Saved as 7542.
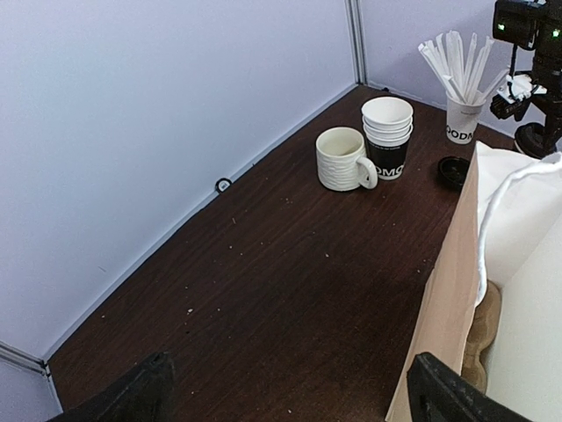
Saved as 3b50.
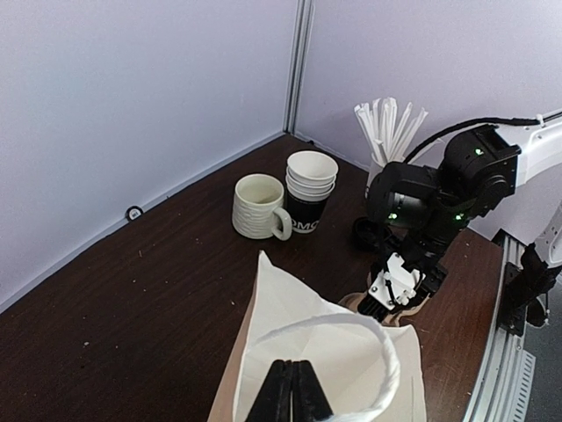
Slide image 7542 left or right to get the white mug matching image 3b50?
left

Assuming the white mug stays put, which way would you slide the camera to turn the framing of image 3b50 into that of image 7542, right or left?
left

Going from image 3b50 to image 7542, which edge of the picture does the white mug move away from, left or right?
left

